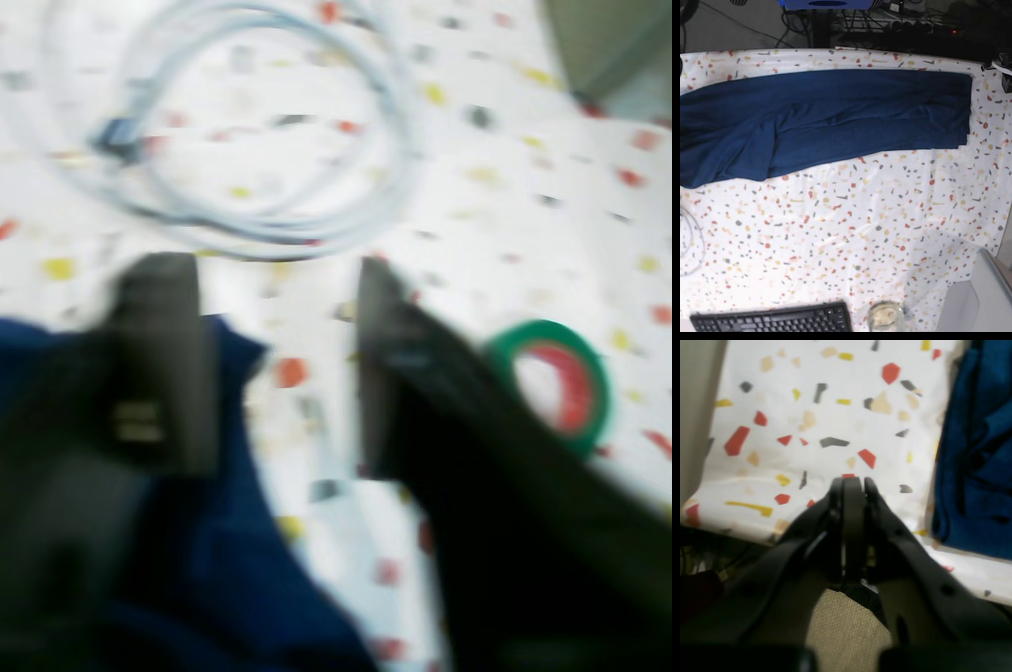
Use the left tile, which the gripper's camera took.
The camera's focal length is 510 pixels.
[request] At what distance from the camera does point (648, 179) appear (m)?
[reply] I'd say 0.261 metres.
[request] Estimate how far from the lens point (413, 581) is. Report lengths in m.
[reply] That's 0.194 metres.
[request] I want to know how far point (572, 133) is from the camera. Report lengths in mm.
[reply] It's about 256 millimetres away.
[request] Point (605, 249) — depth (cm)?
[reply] It's roughly 24.7 centimetres from the lens.
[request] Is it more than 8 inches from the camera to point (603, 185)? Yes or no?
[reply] Yes.
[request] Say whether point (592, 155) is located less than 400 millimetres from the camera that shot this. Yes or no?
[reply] Yes.
